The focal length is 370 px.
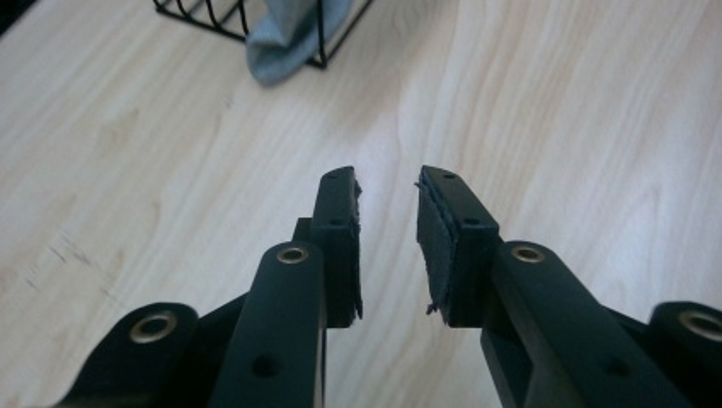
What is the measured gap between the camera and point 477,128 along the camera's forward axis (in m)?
0.19

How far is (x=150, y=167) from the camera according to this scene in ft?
0.74

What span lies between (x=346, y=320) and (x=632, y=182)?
155mm

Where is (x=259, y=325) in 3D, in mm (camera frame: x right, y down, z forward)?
(-16, 19, 58)

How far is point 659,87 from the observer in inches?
7.22

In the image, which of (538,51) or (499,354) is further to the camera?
(538,51)

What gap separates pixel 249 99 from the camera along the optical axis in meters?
0.23

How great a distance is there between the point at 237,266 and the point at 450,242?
0.14 m

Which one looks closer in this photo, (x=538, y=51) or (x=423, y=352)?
(x=423, y=352)

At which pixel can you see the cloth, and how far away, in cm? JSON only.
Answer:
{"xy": [285, 43], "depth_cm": 22.3}

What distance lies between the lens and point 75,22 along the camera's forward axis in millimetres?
299

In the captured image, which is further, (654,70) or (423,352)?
(654,70)

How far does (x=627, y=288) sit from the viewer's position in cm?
15.2

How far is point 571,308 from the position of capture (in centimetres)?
6.0

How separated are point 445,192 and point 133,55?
0.912ft

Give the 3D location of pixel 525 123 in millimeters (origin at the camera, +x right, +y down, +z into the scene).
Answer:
(84, -42, 190)

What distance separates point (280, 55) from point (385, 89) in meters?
0.07

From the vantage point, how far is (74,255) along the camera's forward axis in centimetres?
20.9
